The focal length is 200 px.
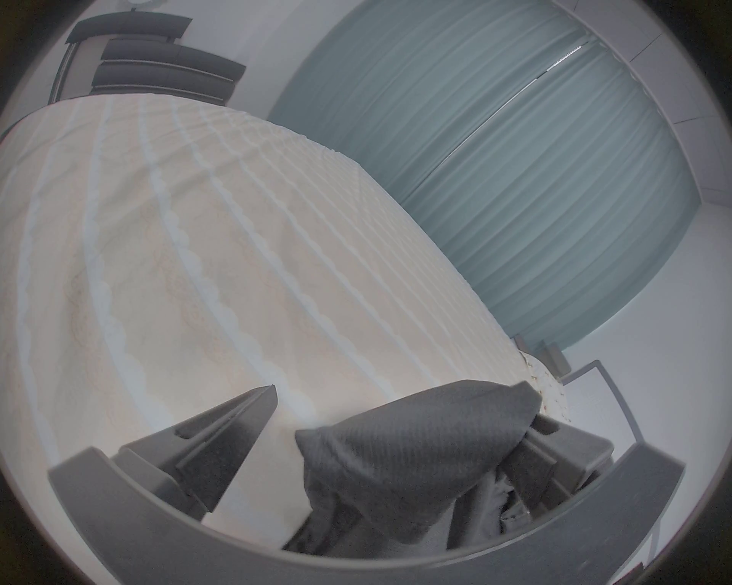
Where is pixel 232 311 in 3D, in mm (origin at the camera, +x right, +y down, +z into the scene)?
(-103, 15, 136)

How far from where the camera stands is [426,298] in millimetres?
421

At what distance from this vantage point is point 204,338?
0.11 metres

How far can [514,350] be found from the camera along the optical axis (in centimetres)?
89.2

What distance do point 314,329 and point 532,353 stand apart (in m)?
1.79

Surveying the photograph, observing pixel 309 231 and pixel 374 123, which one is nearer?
pixel 309 231

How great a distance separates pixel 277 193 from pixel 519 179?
1.42 m

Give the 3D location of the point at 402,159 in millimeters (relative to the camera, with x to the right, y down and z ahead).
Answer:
(262, -916, 1200)

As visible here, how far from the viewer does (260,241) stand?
19.7 cm

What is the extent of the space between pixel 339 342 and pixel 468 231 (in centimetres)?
132.2

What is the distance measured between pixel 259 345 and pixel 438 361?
0.870 feet

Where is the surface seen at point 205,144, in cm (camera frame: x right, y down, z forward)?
(-25.8, -24.0, 21.7)

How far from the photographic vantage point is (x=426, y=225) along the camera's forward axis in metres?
1.31

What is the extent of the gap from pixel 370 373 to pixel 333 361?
0.148 feet

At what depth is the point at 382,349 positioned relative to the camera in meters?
0.23

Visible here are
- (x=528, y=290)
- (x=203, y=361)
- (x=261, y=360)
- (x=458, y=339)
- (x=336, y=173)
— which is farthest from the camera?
(x=528, y=290)

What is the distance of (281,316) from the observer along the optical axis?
165mm

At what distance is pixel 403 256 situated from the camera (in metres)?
0.49

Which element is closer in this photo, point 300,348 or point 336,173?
point 300,348

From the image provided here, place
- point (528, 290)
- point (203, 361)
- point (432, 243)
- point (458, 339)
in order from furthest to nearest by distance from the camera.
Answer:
1. point (528, 290)
2. point (432, 243)
3. point (458, 339)
4. point (203, 361)

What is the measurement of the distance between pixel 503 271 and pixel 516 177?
0.63m

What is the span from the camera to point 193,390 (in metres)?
0.09

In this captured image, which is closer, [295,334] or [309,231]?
[295,334]
